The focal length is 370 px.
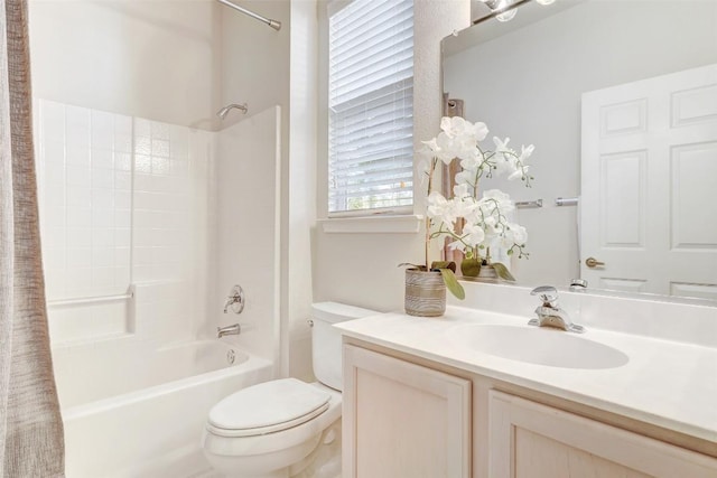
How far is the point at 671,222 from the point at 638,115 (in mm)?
295

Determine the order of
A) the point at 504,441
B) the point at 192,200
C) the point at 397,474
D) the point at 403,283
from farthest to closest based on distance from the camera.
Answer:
the point at 192,200, the point at 403,283, the point at 397,474, the point at 504,441

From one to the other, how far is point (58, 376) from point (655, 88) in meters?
2.59

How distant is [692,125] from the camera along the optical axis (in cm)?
92

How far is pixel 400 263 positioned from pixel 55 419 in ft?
3.62

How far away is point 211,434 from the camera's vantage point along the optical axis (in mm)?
1217

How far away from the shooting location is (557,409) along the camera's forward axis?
666 millimetres

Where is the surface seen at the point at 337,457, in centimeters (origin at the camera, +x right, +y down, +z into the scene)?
(-9, 91, 156)

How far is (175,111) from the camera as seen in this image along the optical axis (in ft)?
7.47

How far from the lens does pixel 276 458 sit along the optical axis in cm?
124

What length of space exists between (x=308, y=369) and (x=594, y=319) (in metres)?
1.29

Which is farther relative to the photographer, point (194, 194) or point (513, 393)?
point (194, 194)

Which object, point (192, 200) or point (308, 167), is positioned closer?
point (308, 167)

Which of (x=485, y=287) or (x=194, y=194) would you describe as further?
(x=194, y=194)

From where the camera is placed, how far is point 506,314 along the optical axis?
48.0 inches

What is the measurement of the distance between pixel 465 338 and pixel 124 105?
2.17 meters

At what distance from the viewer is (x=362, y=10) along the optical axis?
171 cm

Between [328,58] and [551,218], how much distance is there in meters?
1.31

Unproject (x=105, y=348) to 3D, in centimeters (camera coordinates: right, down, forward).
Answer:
(-132, 57, 194)

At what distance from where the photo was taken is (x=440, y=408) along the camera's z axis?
2.73ft

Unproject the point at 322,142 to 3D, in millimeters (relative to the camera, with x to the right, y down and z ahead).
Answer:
(-183, -485, 1873)

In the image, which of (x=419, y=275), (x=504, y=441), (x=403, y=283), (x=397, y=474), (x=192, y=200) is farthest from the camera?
(x=192, y=200)

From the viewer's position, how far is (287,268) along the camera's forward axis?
70.7 inches
